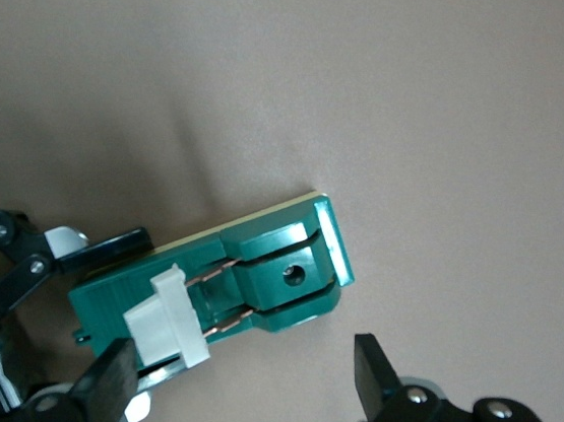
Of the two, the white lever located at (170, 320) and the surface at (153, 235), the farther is the surface at (153, 235).
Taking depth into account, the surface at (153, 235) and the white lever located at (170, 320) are 5.5 cm apart.
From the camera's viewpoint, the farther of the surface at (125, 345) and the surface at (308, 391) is the surface at (308, 391).
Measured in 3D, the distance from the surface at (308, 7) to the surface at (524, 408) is 18.1 cm.
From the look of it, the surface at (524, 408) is 10.0 cm from the camera.
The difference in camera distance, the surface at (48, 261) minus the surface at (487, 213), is -6.8 cm.
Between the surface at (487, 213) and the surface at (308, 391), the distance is 14.0 cm.
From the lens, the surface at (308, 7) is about 19.1 cm away.
